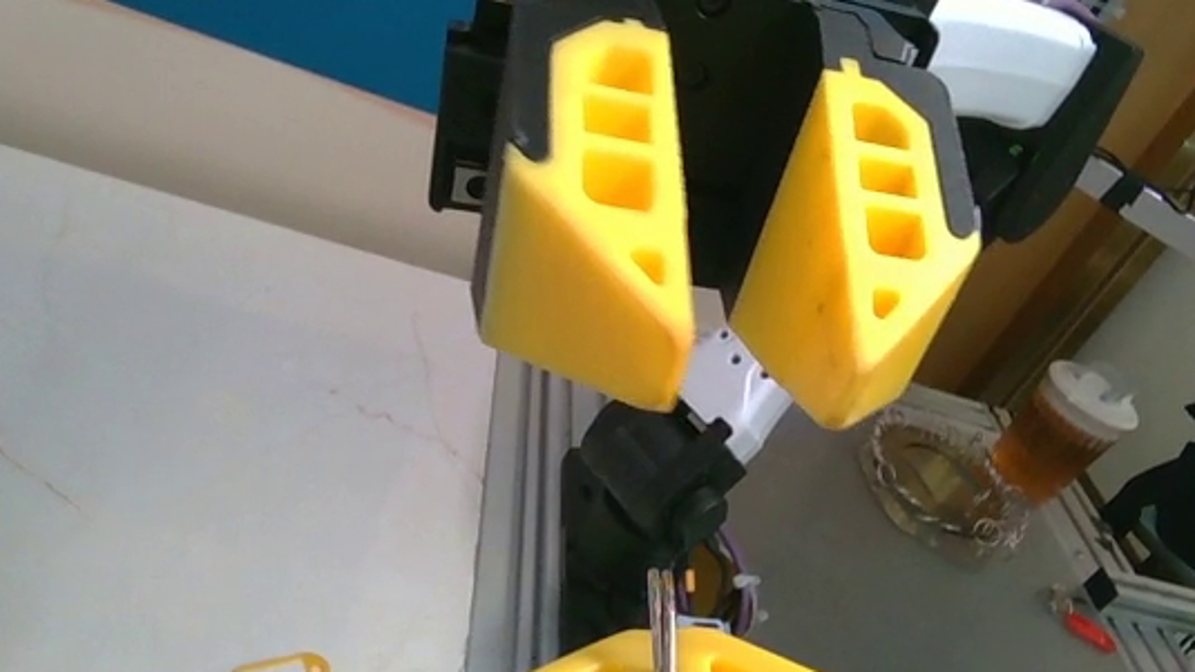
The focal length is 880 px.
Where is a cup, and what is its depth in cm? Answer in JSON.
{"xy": [1077, 414], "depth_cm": 78.7}
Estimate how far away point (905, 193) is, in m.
0.148
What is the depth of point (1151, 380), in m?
2.226
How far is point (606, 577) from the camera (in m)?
0.537
